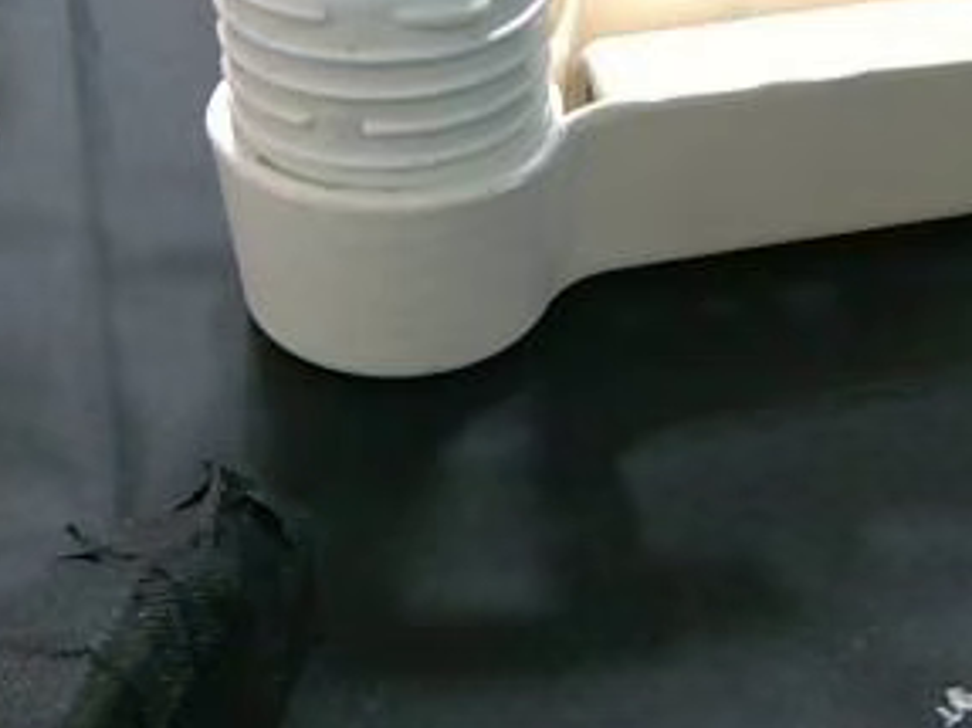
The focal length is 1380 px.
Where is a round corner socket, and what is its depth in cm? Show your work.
Position in the image: (377, 286)
Endpoints: (231, 223), (567, 266)
Apparent span = √((567 - 231)² + (266 - 223)²) = 339 px
True span ≈ 5.8 cm
Distance = focal length × true span / apparent span = 1380 × 5.8 / 339 = 23.6 cm
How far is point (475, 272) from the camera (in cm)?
22.9
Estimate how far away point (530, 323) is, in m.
0.249
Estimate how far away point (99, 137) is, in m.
0.296
